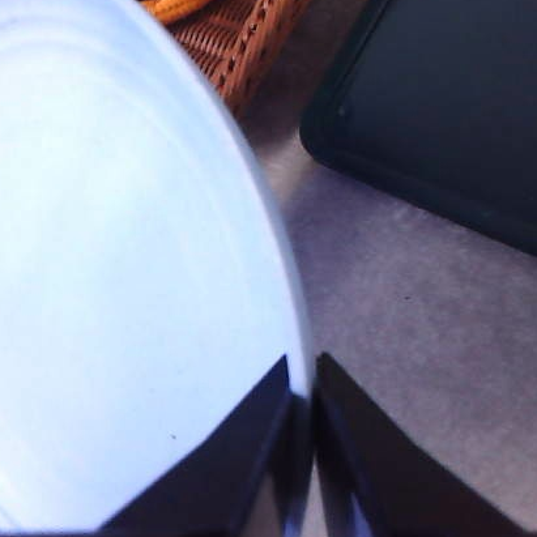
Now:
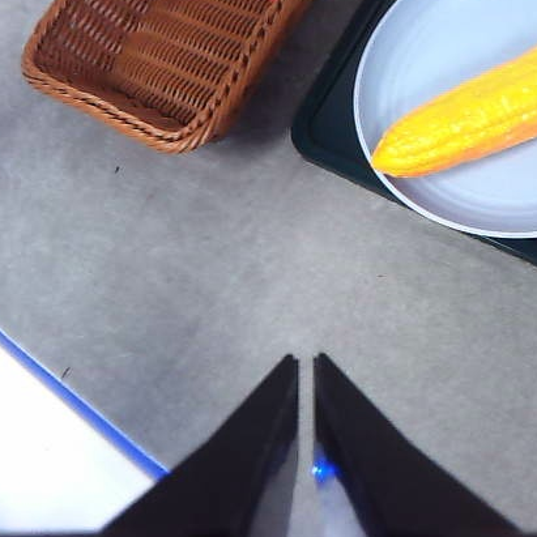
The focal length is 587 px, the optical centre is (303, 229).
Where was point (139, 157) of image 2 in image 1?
hidden
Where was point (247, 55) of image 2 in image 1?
[244, 42]
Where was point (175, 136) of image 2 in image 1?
hidden
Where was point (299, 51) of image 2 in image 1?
[309, 38]
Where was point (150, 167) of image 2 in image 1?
hidden
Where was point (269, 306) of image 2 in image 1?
hidden
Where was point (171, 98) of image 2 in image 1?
hidden
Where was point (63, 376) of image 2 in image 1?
hidden
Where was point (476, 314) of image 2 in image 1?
[526, 344]
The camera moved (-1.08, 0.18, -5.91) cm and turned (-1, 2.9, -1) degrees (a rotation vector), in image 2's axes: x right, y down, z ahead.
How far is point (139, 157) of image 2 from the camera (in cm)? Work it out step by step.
Same point in image 1: hidden, so can't triangulate
Depth by eye: about 46.4 cm
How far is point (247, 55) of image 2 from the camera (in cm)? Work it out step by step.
Same point in image 1: (244, 42)
Lens distortion: small
Corrected for the turn = (244, 42) rotated by (1, -2.9, 1) degrees = (217, 28)
Disparity in x = 217 - 247 = -30 px
Pixels from centre = 217 - 303 = -86 px
Depth = (focal length * move right - pixels from centre * move ahead) / disparity = (587 * (-1.08) - (-86) * (-5.91)) / (-30) = (-633.96 - 508.26) / (-30) = -1142.22 / (-30) = 38.1 cm
